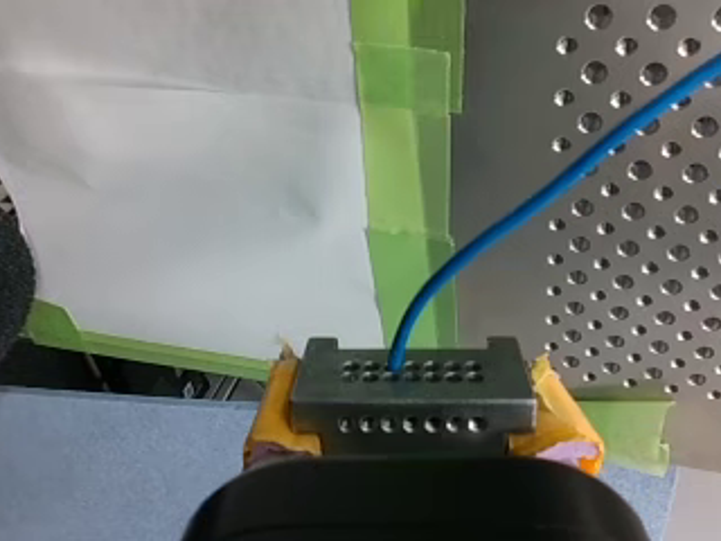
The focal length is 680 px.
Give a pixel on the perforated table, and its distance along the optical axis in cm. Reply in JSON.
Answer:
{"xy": [708, 282], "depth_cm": 29.1}

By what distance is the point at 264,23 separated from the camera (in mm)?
281

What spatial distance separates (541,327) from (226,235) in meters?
0.18

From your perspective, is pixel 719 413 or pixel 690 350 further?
pixel 719 413

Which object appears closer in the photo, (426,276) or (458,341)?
(426,276)

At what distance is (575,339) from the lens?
0.34m

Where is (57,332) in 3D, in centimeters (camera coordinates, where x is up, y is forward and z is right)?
(-4.6, 51.1, -22.1)

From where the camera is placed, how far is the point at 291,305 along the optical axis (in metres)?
0.40

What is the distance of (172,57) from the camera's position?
0.31m

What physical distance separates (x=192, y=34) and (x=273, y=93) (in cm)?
4.1

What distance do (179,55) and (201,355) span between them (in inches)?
8.88

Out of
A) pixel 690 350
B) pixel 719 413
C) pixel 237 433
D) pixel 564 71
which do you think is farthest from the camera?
pixel 237 433

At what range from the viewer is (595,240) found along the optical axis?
0.969 ft

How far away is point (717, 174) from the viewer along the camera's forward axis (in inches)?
10.09

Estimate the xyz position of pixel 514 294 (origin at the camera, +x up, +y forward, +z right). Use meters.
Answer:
(-0.012, 0.332, 0.077)

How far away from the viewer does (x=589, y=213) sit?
0.29 metres

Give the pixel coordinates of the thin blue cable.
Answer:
(553,185)

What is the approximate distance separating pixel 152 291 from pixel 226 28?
20.4cm

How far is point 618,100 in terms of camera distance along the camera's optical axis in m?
0.25
